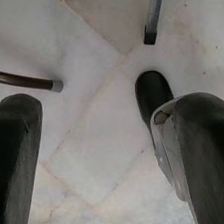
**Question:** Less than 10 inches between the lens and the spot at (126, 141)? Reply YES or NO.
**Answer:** NO

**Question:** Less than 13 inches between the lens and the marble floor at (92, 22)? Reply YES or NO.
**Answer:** NO

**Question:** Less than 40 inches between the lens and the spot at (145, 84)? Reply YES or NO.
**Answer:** YES

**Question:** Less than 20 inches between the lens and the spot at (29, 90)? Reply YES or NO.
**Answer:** NO

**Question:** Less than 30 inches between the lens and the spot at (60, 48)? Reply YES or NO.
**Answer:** YES

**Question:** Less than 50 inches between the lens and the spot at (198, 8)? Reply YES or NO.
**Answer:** YES

